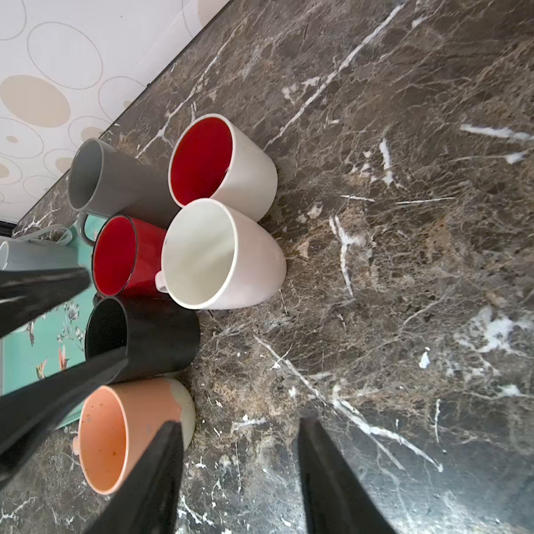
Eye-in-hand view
Operator: A graduated filter darkens the photo progressively toward its bottom edge. Which of the white mug at (215,154) or the red mug at (114,260) gets darkened more?
Robot: the red mug
Operator: Would the horizontal pixel coordinate of the centre be smaller than that of the red mug at (114,260)?
Robot: no
Operator: Tearing strips off a print of this image starting at its top, which of the black mug at (153,327) or the white mug at (215,154) is torn away first?
Robot: the white mug
Operator: If I poke the red mug at (114,260) on its right side, will it slide toward the centre of the photo?
Robot: no
